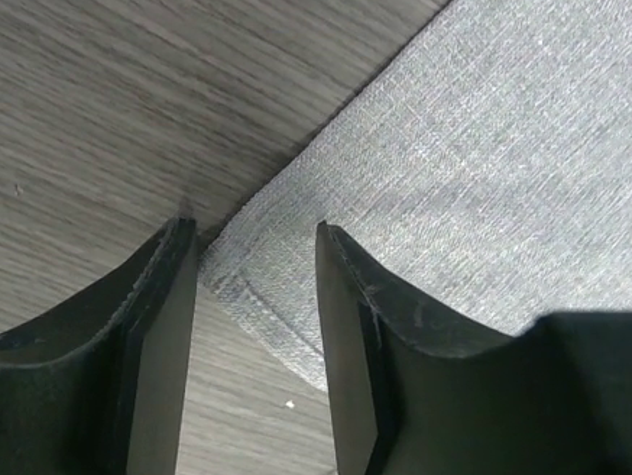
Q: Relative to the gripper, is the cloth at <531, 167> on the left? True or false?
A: False
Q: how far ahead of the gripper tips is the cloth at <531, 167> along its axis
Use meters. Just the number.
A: 0.022
